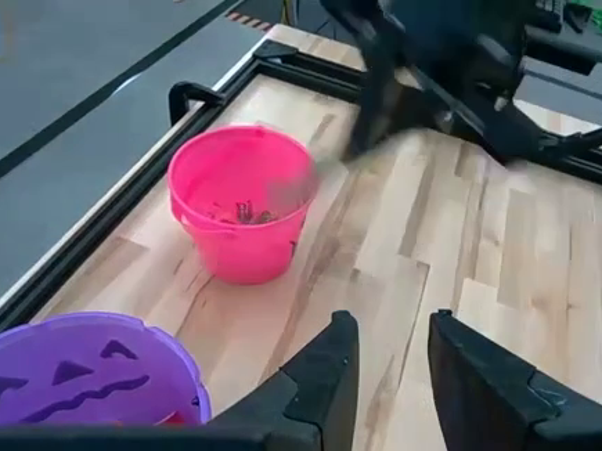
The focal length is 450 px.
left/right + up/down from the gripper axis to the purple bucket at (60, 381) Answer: You'd move 23.2cm left and 15.0cm down.
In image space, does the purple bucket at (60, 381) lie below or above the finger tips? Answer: In the picture, the purple bucket at (60, 381) is below the finger tips.
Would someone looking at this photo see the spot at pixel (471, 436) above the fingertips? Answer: No.
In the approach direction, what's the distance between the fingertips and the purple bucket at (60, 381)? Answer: About 18.4cm along the axis.
